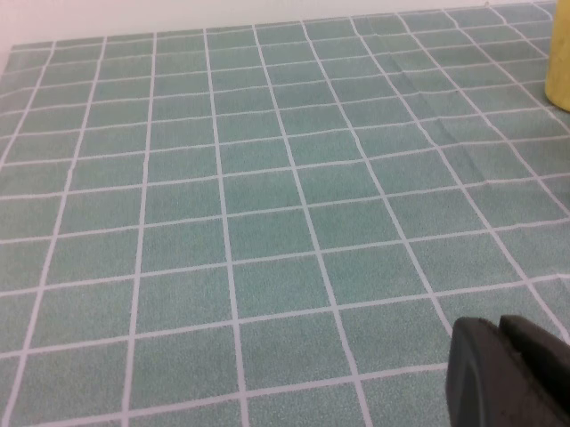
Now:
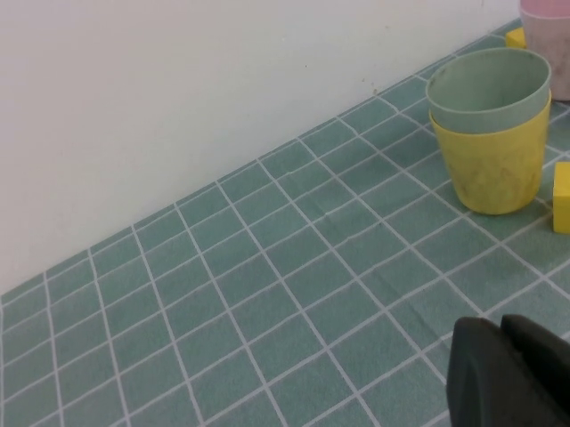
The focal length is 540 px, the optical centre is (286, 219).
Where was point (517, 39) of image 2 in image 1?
out of view
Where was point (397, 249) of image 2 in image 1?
[467, 113]
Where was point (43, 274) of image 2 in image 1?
[103, 38]
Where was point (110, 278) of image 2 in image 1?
[168, 58]
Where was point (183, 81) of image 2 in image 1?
out of view
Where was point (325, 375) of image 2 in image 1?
[357, 177]
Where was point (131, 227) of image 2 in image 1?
[202, 30]
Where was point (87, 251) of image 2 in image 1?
[153, 34]
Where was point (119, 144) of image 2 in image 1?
out of view
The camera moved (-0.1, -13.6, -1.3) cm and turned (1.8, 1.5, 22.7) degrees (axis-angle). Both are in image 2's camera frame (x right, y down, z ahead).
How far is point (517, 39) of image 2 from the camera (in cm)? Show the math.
In image 1: out of view, so can't triangulate
Depth by eye ≈ 52.3 cm
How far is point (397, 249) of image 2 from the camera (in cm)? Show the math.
In image 1: (467, 113)
Lens distortion: small
With the camera's turn undone = (467, 113) rotated by (-1.8, -1.5, -22.7) degrees = (400, 73)
Parallax in y = 73 - 249 = -176 px
Pixels from centre = 73 - 219 = -146 px
Depth = (focal length * move down - pixels from centre * move ahead) / parallax = (540 * (-13.6) - (-146) * (-1.3)) / (-176) = (-7344 - 189.8) / (-176) = -7533.8 / (-176) = 42.8 cm
